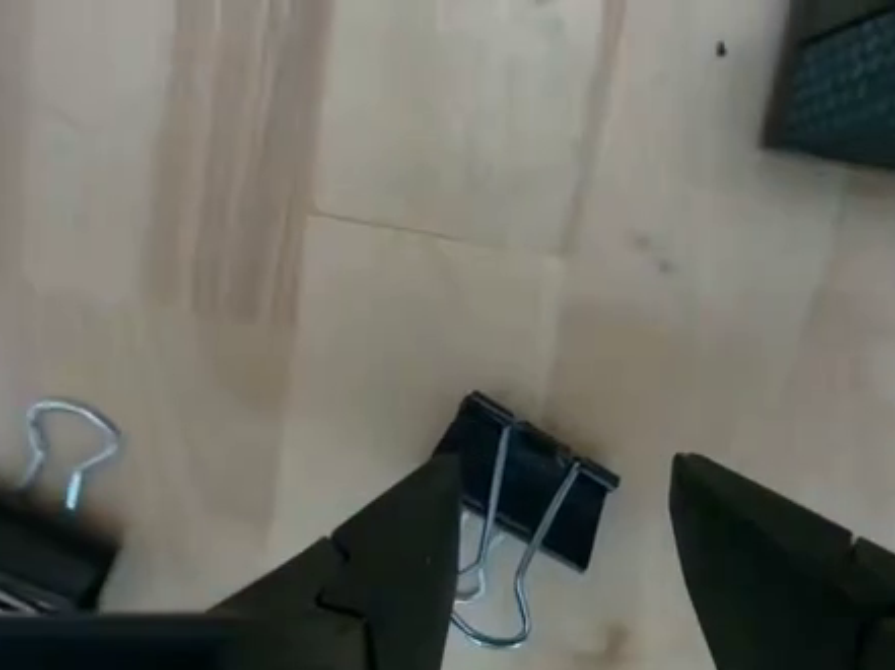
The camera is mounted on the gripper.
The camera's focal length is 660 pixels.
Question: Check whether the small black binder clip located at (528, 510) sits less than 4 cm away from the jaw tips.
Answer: Yep

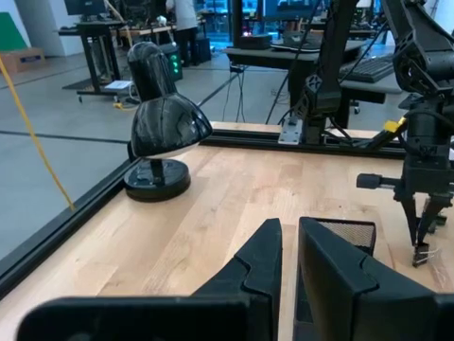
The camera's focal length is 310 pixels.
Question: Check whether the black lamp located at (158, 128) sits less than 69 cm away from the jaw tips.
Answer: Yep

